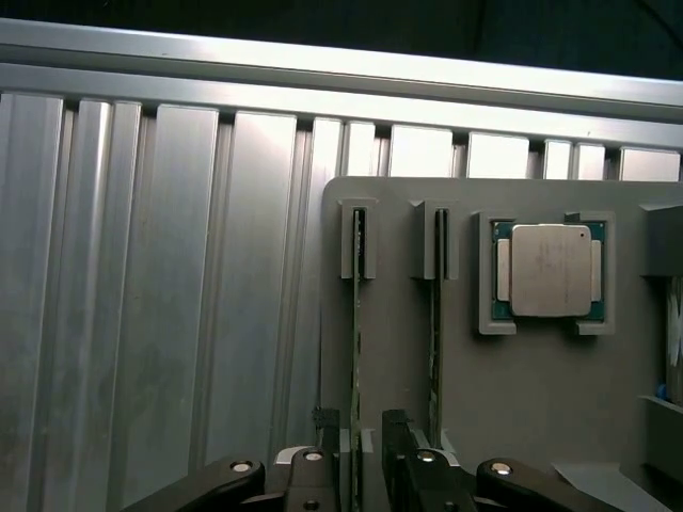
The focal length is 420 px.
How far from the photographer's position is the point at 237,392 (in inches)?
8.13

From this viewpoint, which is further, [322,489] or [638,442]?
[638,442]

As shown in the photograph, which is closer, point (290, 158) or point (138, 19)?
point (290, 158)

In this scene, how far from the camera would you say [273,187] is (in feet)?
0.691

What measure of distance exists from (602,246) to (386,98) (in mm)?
127

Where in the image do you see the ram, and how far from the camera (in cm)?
(358, 320), 18.8 cm

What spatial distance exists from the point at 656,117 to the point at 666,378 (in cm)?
13.5

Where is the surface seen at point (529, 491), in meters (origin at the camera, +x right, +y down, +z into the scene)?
(0.041, 0.050, 0.090)

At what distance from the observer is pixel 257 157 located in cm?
21.1

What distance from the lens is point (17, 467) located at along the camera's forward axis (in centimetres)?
20.5

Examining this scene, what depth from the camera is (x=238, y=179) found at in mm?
210

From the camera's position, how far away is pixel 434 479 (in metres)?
0.092

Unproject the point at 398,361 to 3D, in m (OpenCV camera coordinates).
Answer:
(0.028, 0.049, 0.203)

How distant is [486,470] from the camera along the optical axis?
0.322 ft

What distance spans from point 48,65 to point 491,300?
0.813 feet

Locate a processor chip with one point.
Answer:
(550, 269)

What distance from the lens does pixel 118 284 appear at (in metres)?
0.208

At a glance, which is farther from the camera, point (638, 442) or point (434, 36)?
point (434, 36)

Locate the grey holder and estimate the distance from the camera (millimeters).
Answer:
(534,395), 206 millimeters

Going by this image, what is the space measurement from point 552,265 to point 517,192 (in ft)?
0.132
